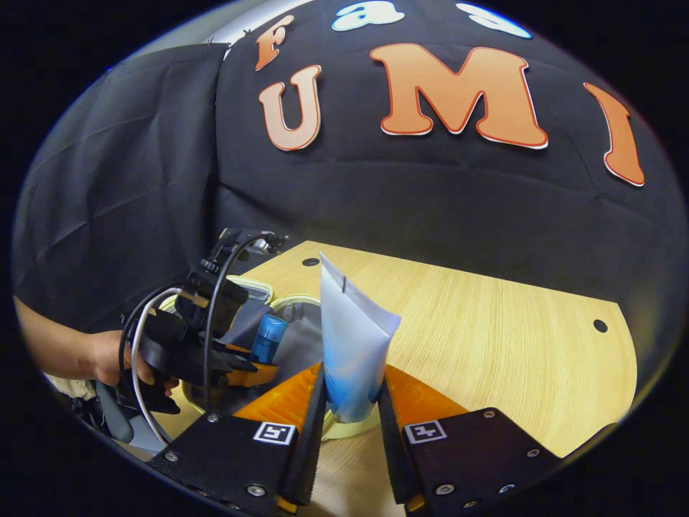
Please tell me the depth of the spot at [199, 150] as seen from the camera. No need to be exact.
71 cm
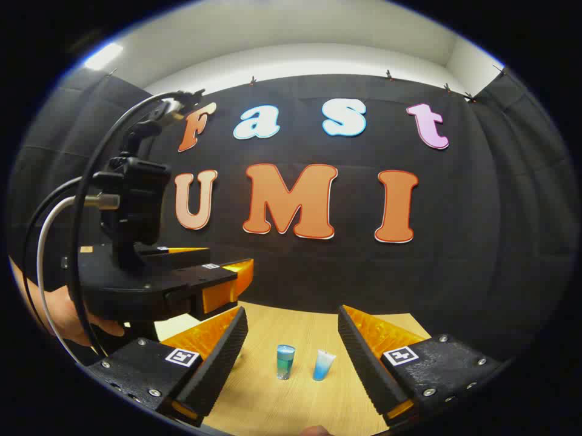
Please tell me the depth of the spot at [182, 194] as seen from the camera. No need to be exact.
88 cm
